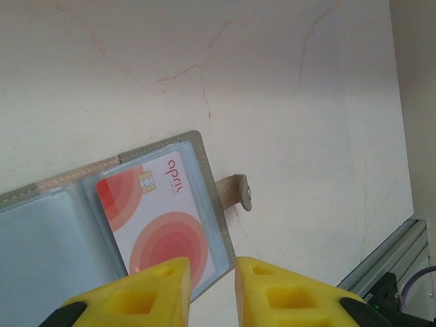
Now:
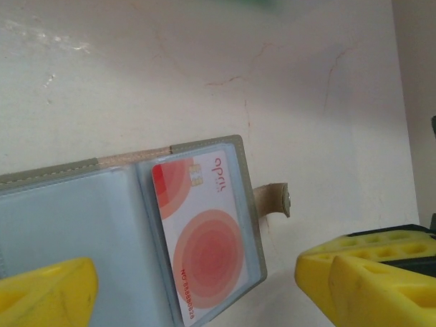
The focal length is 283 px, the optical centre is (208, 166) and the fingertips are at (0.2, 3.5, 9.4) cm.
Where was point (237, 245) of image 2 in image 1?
[200, 241]
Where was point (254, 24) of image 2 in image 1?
[210, 3]
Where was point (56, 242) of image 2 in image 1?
[0, 272]
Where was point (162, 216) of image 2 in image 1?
[112, 229]
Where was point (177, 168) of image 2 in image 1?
[125, 179]
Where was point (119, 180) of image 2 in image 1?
[62, 202]
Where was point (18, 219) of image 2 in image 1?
out of view
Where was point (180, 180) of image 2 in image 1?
[130, 190]
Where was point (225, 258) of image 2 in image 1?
[187, 256]
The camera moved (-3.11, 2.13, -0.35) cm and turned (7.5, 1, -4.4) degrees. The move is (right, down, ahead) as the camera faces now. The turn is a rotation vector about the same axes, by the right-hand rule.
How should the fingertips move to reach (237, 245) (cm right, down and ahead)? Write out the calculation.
Same point in image 1: (200, 241)
Lens distortion: small
Corrected for the turn = (200, 241) rotated by (-7.5, -1, 4.4) degrees = (187, 281)
Shift in x = 187 - 237 = -50 px
Pixels from centre = 187 - 208 = -21 px
Depth = (focal length · move right - pixels from centre · move ahead) / shift = (283 · (-3.11) - (-21) · (-0.35)) / (-50) = (-880.13 - 7.35) / (-50) = -887.48 / (-50) = 17.7 cm
Right of the camera = (x - centre x) · depth / focal length = (237 - 208) · 17.7 / 283 = 1.8 cm
Down from the camera = (y - centre y) · depth / focal length = (245 - 166) · 17.7 / 283 = 4.9 cm
Offset = (right, down, depth) - fingertips = (1.8, 4.9, 17.7) - (0.2, 3.5, 9.4) = (1.6, 1.4, 8.3) cm
Between the fingers? no
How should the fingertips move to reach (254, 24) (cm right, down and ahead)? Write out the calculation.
Same point in image 1: (210, 3)
Lens distortion: small
Corrected for the turn = (210, 3) rotated by (-7.5, -1, 4.4) degrees = (215, 50)
Shift in x = 215 - 254 = -39 px
Pixels from centre = 215 - 208 = 7 px
Depth = (focal length · move right - pixels from centre · move ahead) / shift = (283 · (-3.11) - 7 · (-0.35)) / (-39) = (-880.13 - (-2.45)) / (-39) = -877.68 / (-39) = 22.5 cm
Right of the camera = (x - centre x) · depth / focal length = (254 - 208) · 22.5 / 283 = 3.7 cm
Down from the camera = (y - centre y) · depth / focal length = (24 - 166) · 22.5 / 283 = -11.3 cm
Offset = (right, down, depth) - fingertips = (3.7, -11.3, 22.5) - (0.2, 3.5, 9.4) = (3.5, -14.8, 13.1) cm
Between the fingers? no
